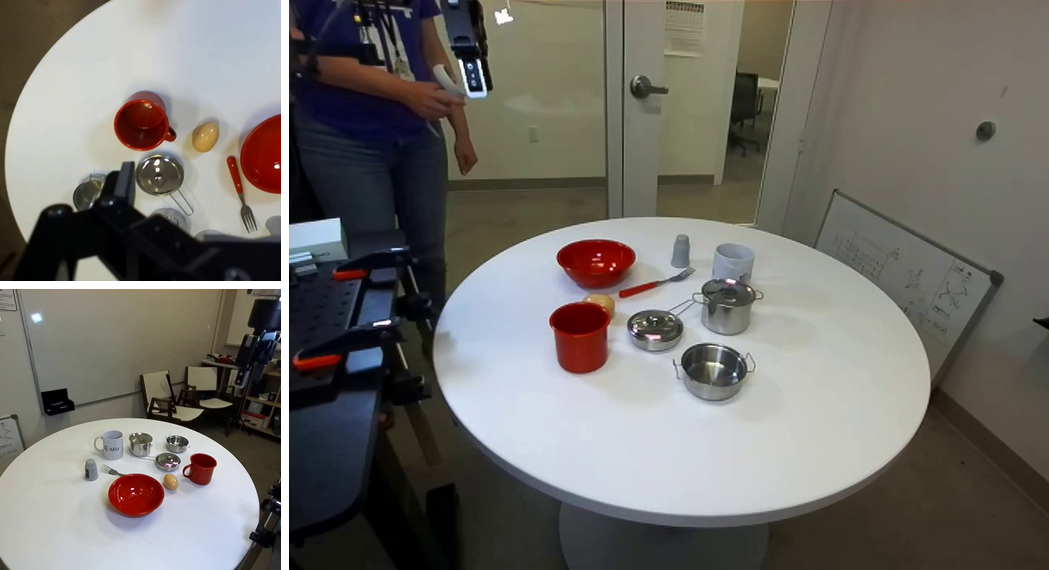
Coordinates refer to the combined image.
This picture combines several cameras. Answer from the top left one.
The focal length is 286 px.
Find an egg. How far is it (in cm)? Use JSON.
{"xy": [206, 137], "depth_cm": 52.7}
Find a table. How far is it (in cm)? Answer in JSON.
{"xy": [84, 78], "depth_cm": 53.6}
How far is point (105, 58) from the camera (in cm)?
51.8
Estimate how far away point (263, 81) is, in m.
0.52
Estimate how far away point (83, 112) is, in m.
0.56
